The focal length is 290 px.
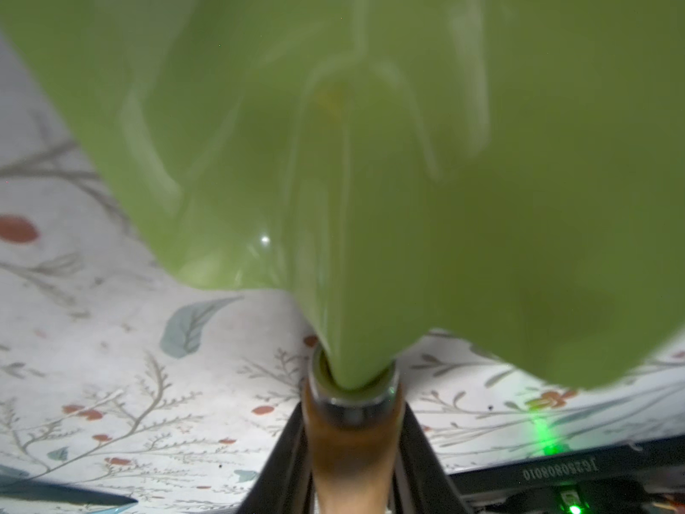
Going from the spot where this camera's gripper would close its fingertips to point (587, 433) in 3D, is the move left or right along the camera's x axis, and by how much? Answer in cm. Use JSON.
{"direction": "right", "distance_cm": 9.8}

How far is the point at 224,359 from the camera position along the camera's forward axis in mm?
79

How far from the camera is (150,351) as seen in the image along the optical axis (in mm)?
77

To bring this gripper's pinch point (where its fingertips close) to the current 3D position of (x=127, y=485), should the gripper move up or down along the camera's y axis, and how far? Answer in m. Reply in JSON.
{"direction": "down", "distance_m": 0.072}

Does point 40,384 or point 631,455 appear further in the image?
point 631,455

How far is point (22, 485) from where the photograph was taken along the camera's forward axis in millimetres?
170

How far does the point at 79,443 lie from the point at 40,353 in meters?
0.072

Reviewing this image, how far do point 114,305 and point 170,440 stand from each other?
8.4 cm

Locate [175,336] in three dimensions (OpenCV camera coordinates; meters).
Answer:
(-0.040, 0.018, 0.072)

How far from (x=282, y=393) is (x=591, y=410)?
110 millimetres

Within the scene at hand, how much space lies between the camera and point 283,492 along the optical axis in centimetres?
6.4

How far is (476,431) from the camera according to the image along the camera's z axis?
0.380ft

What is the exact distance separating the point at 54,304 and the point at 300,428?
0.208 feet

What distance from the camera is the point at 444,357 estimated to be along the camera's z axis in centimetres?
7.8

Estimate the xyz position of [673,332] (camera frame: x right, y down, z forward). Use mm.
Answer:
(82, 17, 67)

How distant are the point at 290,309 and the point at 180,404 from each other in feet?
0.208

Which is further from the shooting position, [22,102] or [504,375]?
[504,375]

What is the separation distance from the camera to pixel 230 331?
71 mm

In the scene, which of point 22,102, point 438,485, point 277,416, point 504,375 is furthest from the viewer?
point 277,416

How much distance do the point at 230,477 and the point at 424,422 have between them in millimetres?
117

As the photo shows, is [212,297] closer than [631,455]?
Yes

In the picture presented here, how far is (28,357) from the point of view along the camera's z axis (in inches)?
3.11

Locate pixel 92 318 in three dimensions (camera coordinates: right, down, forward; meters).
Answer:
(-0.056, 0.013, 0.068)

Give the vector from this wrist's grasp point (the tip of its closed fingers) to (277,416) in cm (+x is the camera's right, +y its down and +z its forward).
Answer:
(-2.8, 0.4, 0.9)

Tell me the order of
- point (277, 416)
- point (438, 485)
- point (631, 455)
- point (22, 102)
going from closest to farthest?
point (22, 102)
point (438, 485)
point (277, 416)
point (631, 455)

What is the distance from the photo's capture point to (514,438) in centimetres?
12.1

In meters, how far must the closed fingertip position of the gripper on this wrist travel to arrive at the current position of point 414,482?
0.032
